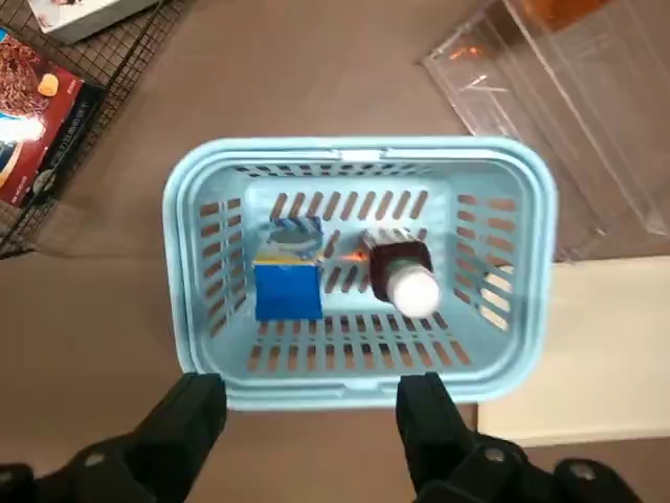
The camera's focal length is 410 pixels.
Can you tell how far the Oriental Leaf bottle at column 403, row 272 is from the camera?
32 cm

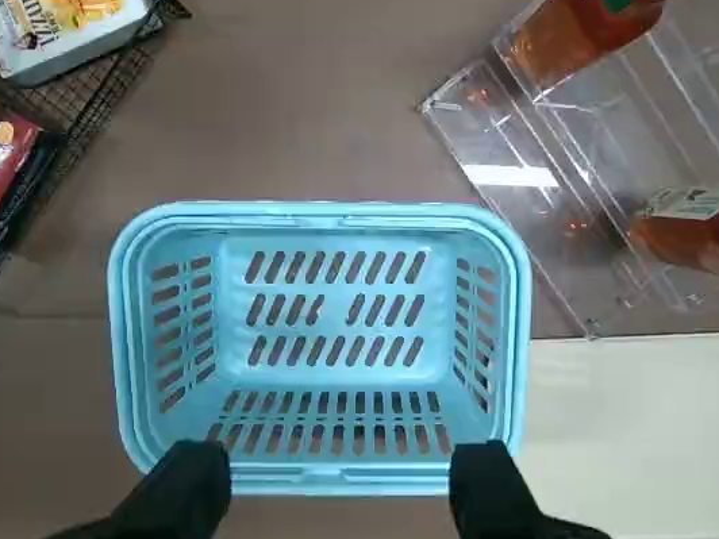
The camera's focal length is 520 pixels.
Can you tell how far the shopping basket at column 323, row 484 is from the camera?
42 cm

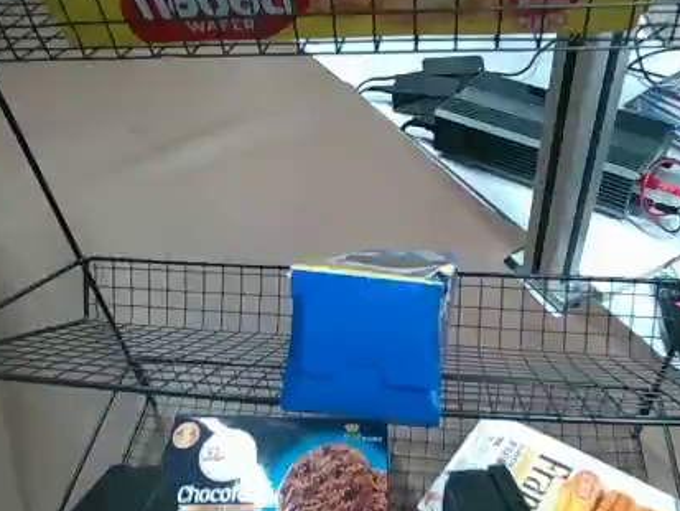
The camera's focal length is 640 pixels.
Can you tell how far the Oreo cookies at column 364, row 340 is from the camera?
22 cm

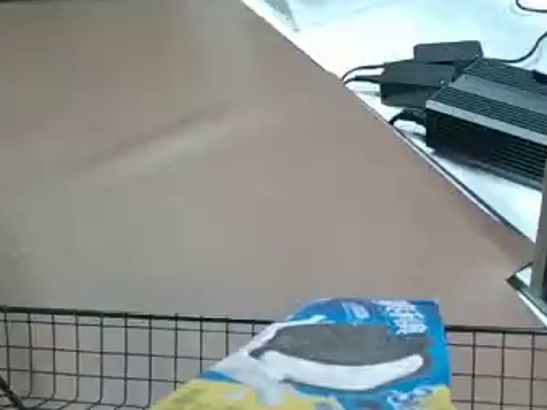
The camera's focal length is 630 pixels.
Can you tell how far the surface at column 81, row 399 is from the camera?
49 cm

